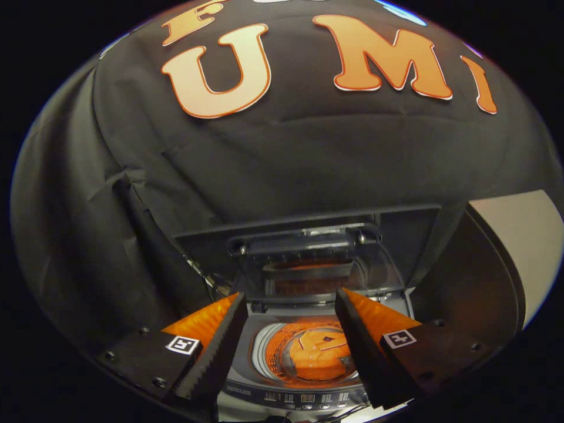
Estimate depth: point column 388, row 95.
About 32.4 cm
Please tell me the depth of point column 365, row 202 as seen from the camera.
About 56.7 cm
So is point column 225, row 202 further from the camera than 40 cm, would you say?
Yes
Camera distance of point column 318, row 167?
About 51.0 cm
